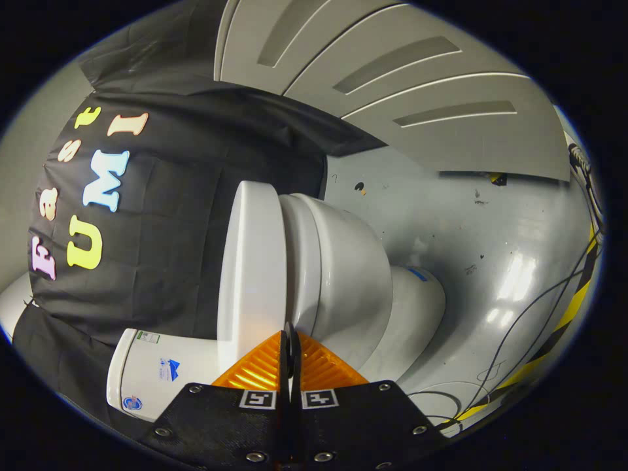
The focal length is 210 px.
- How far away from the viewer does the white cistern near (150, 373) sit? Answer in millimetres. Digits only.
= 241
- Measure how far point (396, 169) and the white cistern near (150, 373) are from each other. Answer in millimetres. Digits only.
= 889
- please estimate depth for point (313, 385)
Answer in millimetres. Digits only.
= 76
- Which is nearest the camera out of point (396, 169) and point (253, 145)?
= point (396, 169)
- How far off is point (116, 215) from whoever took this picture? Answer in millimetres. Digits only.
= 741
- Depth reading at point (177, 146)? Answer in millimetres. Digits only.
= 810
